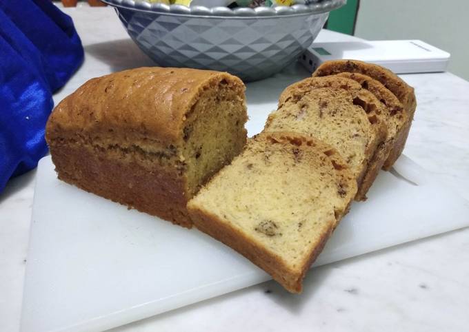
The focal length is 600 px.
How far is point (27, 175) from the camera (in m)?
0.433
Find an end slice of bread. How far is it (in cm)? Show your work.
Location: (277, 202)
Opposite edges: (214, 237), (345, 164)
Size in the image = √((345 - 214)² + (237 - 164)²) = 150 px
Actual size ≈ 9.0 cm
Distance = focal length × actual size / size in the image = 600 × 9.0 / 150 = 36.0 cm
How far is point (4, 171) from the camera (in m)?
0.401
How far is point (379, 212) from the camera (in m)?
0.383
